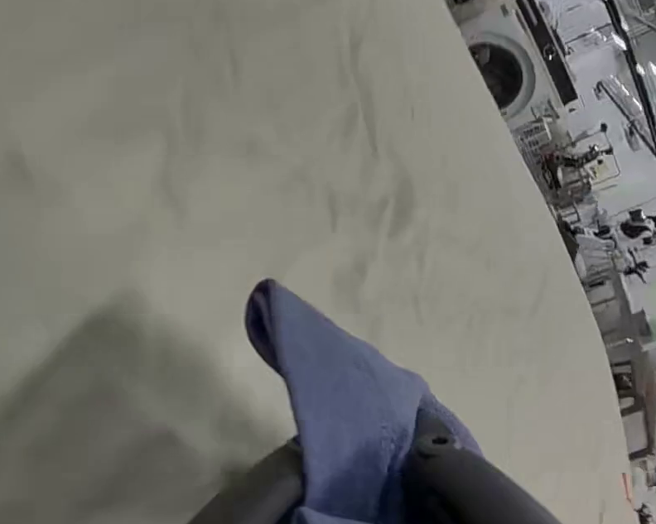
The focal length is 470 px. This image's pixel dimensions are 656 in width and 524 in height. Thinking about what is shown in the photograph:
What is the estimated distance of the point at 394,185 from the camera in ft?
1.015

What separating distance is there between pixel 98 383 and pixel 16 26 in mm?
105

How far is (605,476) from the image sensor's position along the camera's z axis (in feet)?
2.241

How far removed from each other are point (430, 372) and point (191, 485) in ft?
0.573

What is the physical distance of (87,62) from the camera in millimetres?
131

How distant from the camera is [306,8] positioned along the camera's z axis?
0.903 ft

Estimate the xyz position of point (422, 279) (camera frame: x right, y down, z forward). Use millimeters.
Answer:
(61, 12, 300)

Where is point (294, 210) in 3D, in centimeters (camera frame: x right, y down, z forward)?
(-1.5, -2.3, 20.8)

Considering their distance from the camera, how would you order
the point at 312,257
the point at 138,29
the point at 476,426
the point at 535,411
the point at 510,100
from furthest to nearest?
1. the point at 510,100
2. the point at 535,411
3. the point at 476,426
4. the point at 312,257
5. the point at 138,29

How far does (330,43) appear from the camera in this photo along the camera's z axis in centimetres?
29.2

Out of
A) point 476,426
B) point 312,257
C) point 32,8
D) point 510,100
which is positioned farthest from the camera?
point 510,100

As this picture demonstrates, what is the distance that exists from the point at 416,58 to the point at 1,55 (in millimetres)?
450

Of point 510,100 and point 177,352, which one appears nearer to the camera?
point 177,352

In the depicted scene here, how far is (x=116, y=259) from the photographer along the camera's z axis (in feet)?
0.422

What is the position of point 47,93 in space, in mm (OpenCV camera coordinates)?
(-84, -47, 117)

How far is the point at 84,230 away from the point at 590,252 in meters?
5.762

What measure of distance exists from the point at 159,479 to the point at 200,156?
0.363 ft

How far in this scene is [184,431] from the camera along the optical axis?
0.434 feet

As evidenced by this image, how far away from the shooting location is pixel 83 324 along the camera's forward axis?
11.6 cm

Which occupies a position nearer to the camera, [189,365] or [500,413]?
[189,365]

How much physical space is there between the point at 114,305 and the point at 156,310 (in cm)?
1.5

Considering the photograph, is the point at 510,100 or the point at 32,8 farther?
the point at 510,100

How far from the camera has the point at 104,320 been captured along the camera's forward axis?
0.397 ft
